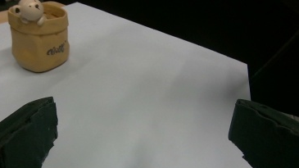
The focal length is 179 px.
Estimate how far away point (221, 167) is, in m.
0.208
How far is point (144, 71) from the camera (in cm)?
32.7
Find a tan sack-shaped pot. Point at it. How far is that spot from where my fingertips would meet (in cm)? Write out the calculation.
Where the fingertips would meet: at (141, 110), depth ≈ 11.4 cm
Tan sack-shaped pot: at (39, 44), depth ≈ 24.2 cm
Forward = object depth - fingertip depth = 24.2 - 11.4 = 12.8 cm
Right of the fingertips ≈ -12.8 cm
Down from the fingertips ≈ -8.1 cm
Straight-line distance = √(forward² + right² + down²) = √(12.8² + (-12.8)² + (-8.1)²) = 19.8 cm
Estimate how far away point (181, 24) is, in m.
0.641
